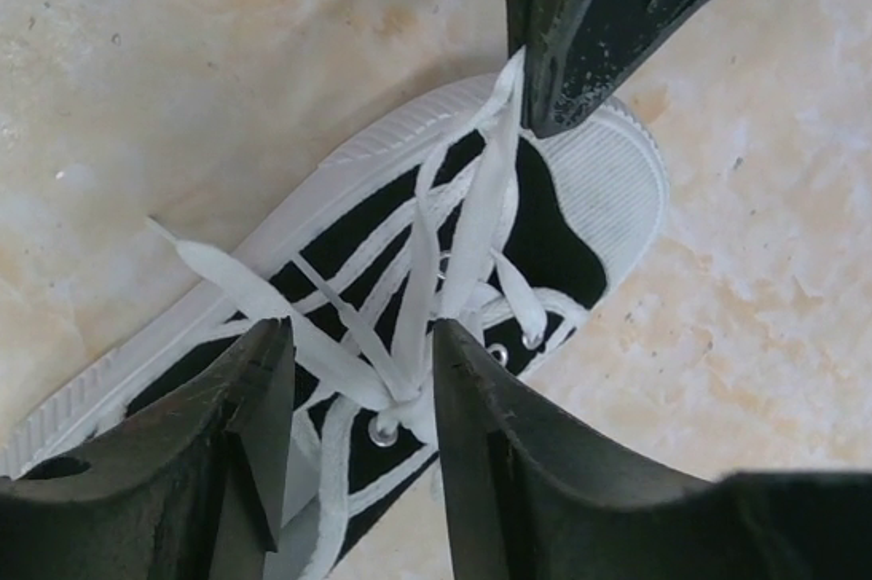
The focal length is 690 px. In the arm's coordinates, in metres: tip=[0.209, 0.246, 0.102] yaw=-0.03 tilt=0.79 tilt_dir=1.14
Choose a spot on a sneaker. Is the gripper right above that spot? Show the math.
Sneaker: at (463, 220)
Going straight down, the gripper lands at: (305, 290)
Offset right in the image ≈ 0.039 m
Offset up in the image ≈ 0.019 m
Image right, in the arm's axes = (cos(yaw), sin(yaw)) = (cos(-0.03), sin(-0.03)) = (1.000, -0.030)
Image up, in the arm's axes = (-sin(yaw), cos(yaw)) = (0.030, 1.000)
Move = offset right * image right + offset up * image up = 0.039 * (1.000, -0.030) + 0.019 * (0.030, 1.000) = (0.040, 0.018) m
Goal = tip + move = (0.209, 0.246) + (0.040, 0.018) = (0.249, 0.264) m
Distance to move = sqrt(0.040^2 + 0.018^2) = 0.044 m
Lined up (within 0.02 m)? 0.044 >= 0.02, so no
